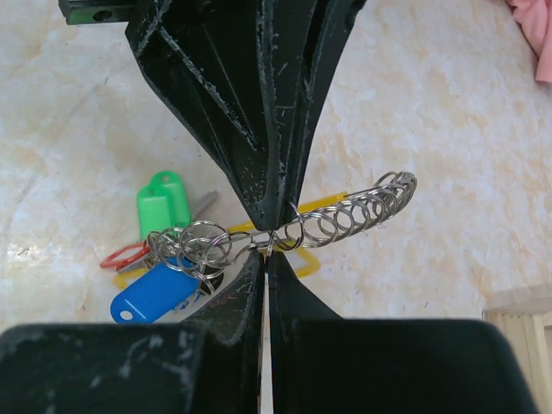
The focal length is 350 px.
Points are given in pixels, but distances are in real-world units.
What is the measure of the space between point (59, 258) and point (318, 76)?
0.634ft

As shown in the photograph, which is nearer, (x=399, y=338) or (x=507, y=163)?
(x=399, y=338)

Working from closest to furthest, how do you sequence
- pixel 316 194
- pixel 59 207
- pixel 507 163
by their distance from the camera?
pixel 59 207 < pixel 316 194 < pixel 507 163

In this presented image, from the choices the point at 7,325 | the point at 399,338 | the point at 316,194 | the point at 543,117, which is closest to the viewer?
the point at 399,338

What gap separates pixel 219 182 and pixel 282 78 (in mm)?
178

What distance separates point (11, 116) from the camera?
21.6cm

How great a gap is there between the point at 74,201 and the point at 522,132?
0.541m

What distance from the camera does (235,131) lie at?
124mm

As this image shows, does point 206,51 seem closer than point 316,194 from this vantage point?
Yes

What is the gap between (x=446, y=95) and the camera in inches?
16.31

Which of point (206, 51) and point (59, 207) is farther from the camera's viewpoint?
point (59, 207)

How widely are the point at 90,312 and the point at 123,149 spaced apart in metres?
0.108

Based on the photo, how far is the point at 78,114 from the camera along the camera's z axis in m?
0.233

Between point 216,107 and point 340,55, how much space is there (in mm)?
46

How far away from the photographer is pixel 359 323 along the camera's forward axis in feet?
0.112

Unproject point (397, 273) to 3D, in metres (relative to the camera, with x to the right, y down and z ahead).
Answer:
(0.115, 0.063, 0.330)

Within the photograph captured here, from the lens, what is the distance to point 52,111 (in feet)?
0.744

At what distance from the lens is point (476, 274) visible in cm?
37.9

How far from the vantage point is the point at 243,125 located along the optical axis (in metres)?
0.118

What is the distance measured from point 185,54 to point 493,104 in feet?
1.556

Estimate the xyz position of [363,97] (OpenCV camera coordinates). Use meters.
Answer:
(0.088, -0.110, 0.353)

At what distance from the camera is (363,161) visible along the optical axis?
33.6 centimetres

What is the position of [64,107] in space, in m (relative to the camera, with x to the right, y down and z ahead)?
(-0.139, -0.066, 0.230)
